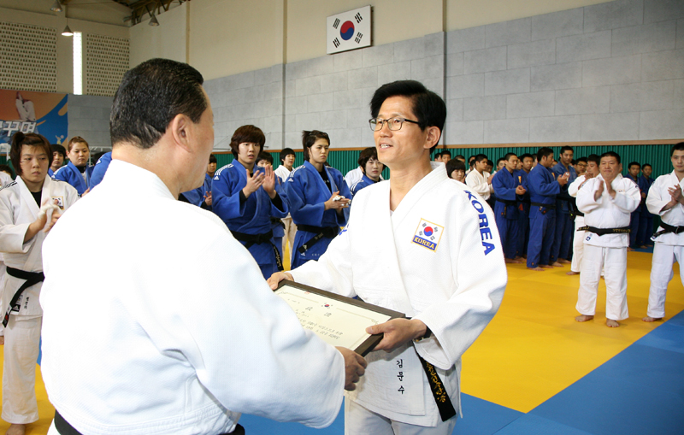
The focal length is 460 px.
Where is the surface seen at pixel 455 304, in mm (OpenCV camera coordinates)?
(371, 285, 1499)

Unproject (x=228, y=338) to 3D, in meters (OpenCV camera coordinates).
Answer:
(-0.20, 0.22, 0.82)

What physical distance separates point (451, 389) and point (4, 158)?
19576 millimetres

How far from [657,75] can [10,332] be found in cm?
1010

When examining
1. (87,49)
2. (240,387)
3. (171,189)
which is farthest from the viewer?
(87,49)

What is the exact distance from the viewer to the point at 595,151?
916 centimetres

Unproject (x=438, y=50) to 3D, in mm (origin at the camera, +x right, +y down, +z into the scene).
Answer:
(2270, -3934, 10812)

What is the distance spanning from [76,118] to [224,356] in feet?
65.9

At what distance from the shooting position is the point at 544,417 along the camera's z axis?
9.84 feet

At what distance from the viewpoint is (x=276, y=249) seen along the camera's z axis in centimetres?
416

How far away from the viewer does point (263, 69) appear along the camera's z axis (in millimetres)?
14617

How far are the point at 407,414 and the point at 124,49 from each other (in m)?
21.1

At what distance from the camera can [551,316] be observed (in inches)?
205

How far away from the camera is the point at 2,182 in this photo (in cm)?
504

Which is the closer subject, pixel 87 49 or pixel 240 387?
pixel 240 387

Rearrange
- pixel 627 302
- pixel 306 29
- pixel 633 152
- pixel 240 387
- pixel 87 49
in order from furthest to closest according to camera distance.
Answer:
pixel 87 49 → pixel 306 29 → pixel 633 152 → pixel 627 302 → pixel 240 387

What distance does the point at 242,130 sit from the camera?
423 cm

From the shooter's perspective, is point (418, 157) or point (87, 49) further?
point (87, 49)

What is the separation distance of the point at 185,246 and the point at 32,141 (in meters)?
2.76

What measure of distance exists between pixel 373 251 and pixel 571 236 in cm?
842

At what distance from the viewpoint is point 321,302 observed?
1.57m

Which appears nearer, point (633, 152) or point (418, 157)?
point (418, 157)

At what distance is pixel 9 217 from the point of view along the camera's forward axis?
286 cm
